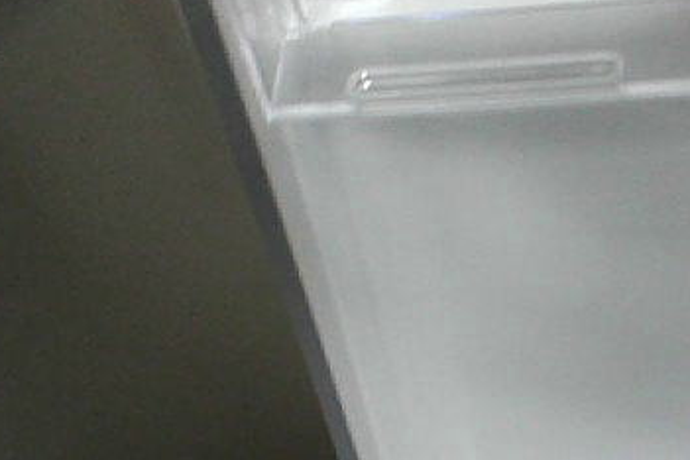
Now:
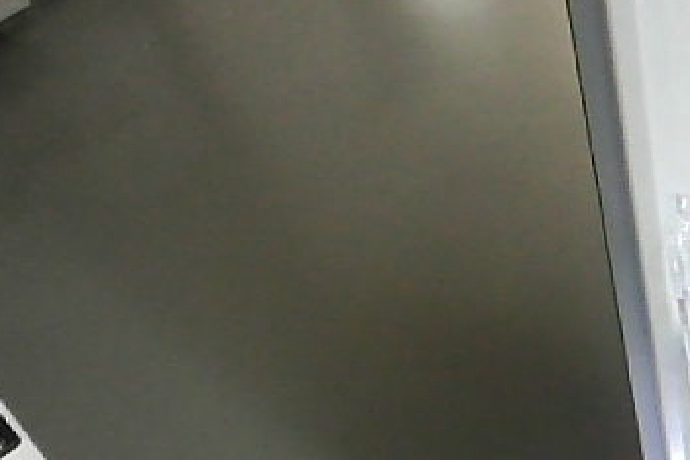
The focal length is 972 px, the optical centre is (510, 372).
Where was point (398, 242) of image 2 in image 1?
[201, 361]
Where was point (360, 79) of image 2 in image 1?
[165, 177]
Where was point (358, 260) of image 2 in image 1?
[158, 380]
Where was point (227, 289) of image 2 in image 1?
[12, 412]
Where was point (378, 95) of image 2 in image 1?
[183, 195]
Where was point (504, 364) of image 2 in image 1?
out of view
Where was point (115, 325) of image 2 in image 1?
out of view
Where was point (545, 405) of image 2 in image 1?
out of view
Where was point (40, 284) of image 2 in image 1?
out of view
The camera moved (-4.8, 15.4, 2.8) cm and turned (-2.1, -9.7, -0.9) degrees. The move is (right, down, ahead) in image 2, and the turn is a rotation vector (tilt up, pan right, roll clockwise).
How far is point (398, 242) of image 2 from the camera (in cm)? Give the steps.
In image 1: (201, 361)
Lens distortion: small
Without the rotation = (201, 361) rotated by (2.1, 9.7, 0.9) degrees = (375, 323)
Disparity in y = 323 - 242 = 81 px
Pixels from centre = 323 - 372 = -49 px
Depth = (focal length * move down - pixels from centre * move ahead) / disparity = (972 * 15.4 - (-49) * 2.8) / 81 = (14968.8 - (-137.2)) / 81 = 15106 / 81 = 186.5 cm
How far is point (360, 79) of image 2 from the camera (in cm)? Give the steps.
In image 1: (165, 177)
Lens distortion: small
Without the rotation = (165, 177) rotated by (2.1, 9.7, 0.9) degrees = (343, 145)
Disparity in y = 145 - 79 = 66 px
Pixels from centre = 145 - 372 = -227 px
Depth = (focal length * move down - pixels from centre * move ahead) / disparity = (972 * 15.4 - (-227) * 2.8) / 66 = (14968.8 - (-635.6)) / 66 = 15604.4 / 66 = 236.4 cm
